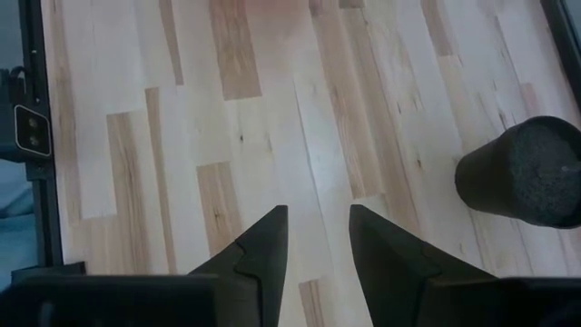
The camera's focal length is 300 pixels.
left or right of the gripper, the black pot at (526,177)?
right

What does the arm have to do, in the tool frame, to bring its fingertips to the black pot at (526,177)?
right: 24.2 cm, down: 6.8 cm, forward: 19.7 cm

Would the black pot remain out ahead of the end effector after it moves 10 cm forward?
yes

